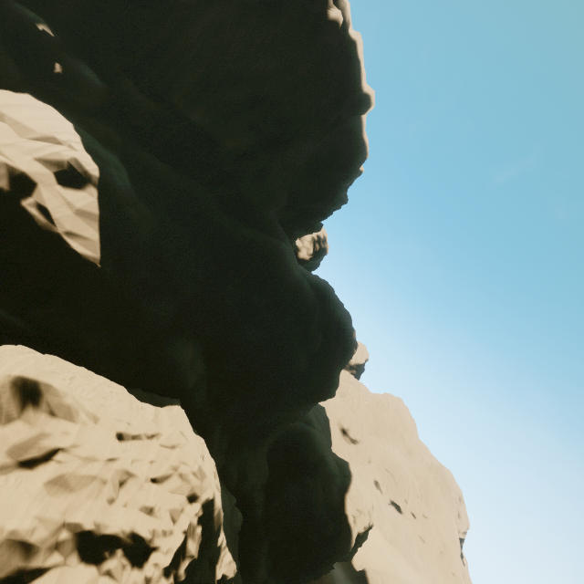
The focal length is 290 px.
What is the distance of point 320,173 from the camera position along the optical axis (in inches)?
1449

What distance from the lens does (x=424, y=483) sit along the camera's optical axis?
66.7m

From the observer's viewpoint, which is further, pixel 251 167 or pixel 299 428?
pixel 299 428

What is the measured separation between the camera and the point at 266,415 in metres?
28.5

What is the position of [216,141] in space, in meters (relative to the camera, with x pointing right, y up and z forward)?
(-7.17, 14.29, 27.80)

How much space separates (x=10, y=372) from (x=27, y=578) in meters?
6.00

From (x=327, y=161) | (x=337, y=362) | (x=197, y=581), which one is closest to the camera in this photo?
(x=197, y=581)

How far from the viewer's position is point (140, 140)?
23500mm

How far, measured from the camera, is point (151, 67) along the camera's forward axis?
23469 millimetres

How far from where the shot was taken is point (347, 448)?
71438mm

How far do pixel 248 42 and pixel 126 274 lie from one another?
19.9 meters

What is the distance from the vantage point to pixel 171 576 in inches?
454

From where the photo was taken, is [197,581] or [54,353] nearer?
[197,581]

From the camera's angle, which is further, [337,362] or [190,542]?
[337,362]

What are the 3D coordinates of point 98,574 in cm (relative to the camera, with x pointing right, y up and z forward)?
(-661, -963, 995)

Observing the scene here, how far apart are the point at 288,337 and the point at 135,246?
50.1 ft

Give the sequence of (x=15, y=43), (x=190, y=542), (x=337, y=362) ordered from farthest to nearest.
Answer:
(x=337, y=362) > (x=15, y=43) > (x=190, y=542)

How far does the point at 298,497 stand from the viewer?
1211 inches

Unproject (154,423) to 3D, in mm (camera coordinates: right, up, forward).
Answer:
(-6724, -6456, 14297)

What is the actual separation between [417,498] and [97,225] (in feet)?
251

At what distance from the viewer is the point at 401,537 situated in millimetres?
56094

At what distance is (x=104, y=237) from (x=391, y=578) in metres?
53.2

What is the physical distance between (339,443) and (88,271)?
2807 inches
